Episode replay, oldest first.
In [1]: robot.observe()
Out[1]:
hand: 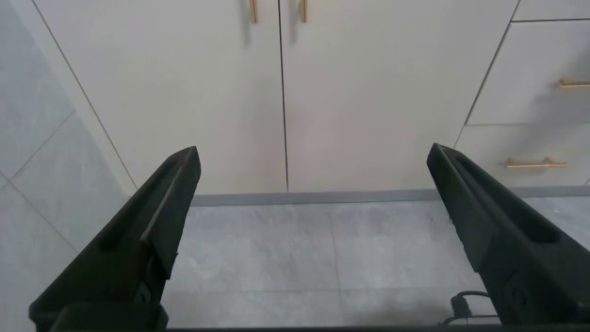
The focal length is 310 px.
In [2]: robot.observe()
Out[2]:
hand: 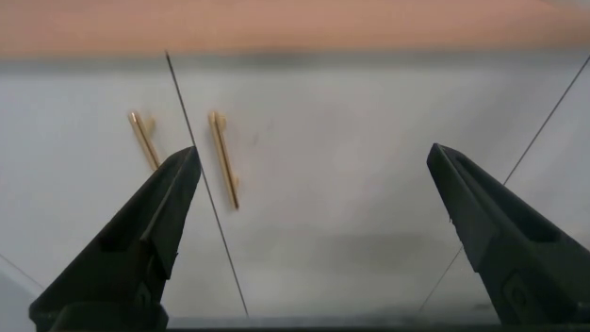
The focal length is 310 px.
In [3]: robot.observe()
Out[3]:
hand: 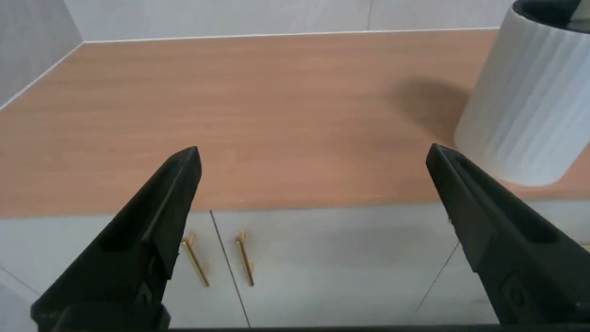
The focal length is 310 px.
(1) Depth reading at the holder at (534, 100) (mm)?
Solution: 357 mm.
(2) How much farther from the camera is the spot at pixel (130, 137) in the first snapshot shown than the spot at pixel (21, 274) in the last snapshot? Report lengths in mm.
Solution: 172 mm.
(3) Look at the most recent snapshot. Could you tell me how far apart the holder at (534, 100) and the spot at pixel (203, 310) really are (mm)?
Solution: 765 mm.
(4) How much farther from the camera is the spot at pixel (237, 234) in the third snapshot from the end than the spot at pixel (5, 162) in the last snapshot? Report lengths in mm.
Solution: 443 mm.
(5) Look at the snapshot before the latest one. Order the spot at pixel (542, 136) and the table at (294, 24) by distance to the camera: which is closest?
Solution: The table at (294, 24).
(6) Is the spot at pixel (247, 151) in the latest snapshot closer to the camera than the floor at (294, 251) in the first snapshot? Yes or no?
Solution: Yes.
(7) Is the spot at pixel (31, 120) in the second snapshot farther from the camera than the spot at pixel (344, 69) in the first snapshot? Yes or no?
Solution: No.
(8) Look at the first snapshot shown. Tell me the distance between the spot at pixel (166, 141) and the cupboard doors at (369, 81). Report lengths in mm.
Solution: 487 mm.
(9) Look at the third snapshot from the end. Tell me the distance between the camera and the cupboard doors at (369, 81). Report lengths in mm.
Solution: 642 mm.
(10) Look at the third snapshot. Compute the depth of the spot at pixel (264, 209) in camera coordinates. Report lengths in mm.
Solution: 415 mm.
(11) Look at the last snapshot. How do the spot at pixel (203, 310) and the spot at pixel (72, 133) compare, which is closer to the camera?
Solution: The spot at pixel (72, 133).
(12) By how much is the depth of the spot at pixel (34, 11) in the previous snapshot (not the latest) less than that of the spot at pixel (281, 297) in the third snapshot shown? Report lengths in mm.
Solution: 393 mm.
